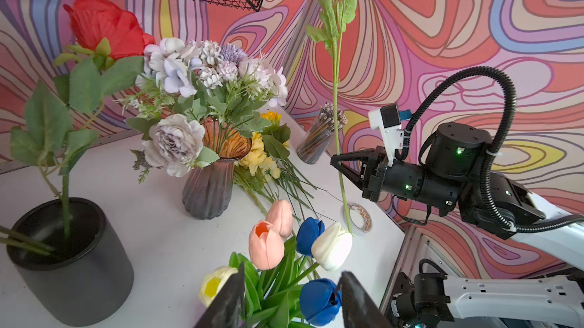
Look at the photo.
Question: Side offset from my fingertips to the black vase at (80, 282)? No need to be exact.
Answer: Left by 23 centimetres.

Question: The gripper should point straight at the big leaf at (85, 82). How far must it move in each in-plane direction? No need to be exact.
Answer: Left by 20 centimetres, then up by 6 centimetres.

Question: how much further does the gripper need to advance to be level with the black vase at (80, 282)
No need to be exact.
Answer: About 10 centimetres.

